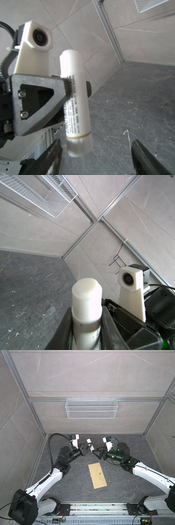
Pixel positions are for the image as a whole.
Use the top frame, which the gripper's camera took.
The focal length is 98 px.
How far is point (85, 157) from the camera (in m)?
0.407
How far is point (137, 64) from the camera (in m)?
0.642
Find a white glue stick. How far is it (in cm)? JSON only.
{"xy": [75, 98], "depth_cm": 8.9}
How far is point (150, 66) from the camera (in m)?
0.565
